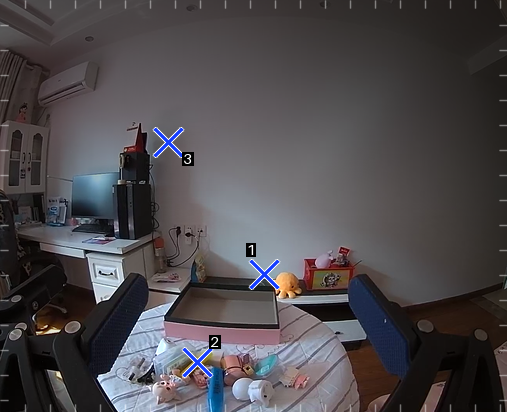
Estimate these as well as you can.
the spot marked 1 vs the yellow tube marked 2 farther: The spot marked 1.
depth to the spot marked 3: 5.6 feet.
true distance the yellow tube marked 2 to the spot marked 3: 5.4 feet.
